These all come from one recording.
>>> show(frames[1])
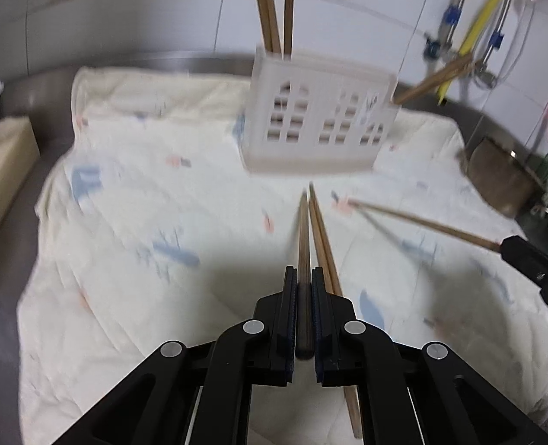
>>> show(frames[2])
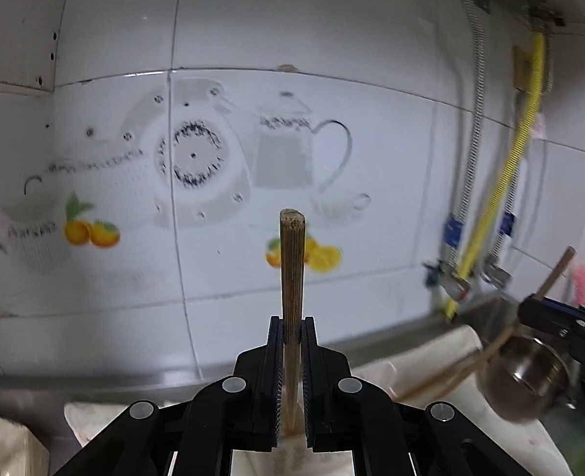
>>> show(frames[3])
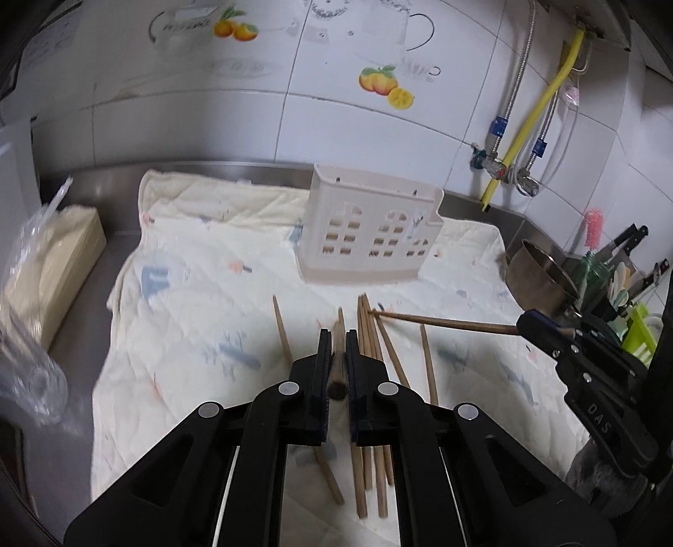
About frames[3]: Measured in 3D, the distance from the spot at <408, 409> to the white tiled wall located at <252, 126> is 39.4cm.
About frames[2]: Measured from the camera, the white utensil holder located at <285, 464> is 27.3cm away.
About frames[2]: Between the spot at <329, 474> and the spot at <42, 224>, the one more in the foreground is the spot at <42, 224>.
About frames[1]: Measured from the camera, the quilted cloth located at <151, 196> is 26.1cm away.
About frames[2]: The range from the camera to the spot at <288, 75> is 27.8cm.
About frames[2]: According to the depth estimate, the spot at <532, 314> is 14.3cm from the camera.
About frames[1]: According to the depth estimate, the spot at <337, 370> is 6.2cm from the camera.
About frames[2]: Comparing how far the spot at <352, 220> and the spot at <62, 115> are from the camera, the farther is the spot at <352, 220>.
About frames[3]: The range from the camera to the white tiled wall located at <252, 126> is 32.6cm.
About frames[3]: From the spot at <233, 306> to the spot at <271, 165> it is 21.2cm.
